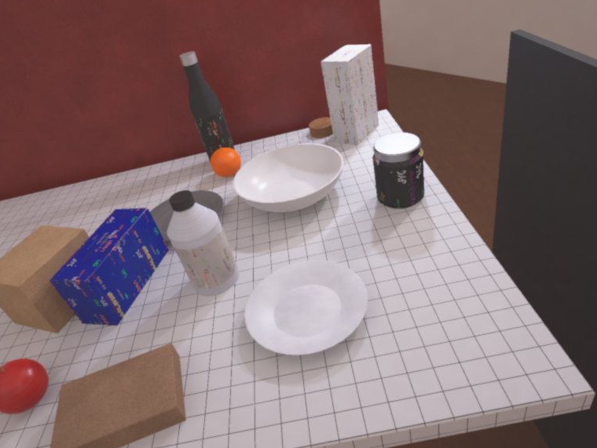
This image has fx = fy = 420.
Where along the depth axis is the cylinder near x=320, y=127, counting from the camera?
Answer:
Approx. 36.0 in
hey which is further back, the spot at x=222, y=133 or the plate near x=305, y=307
Answer:
The spot at x=222, y=133
Roughly how much farther back than the box near x=31, y=277 is the bowl near x=289, y=177?
Answer:
Approx. 9.7 in
Compare the spot at x=419, y=182 with the spot at x=83, y=23: which one is closer to the camera?
Answer:
The spot at x=419, y=182
Would you say the spot at x=223, y=125 sits under 50 in away from the camera? Answer yes or no.
Answer:
Yes
Tell me which of the spot at x=110, y=375 and the spot at x=210, y=176 is more distant from the lens.
Answer:
The spot at x=210, y=176
Camera-to-spot at x=247, y=163 range?
Answer:
Approx. 30.9 in
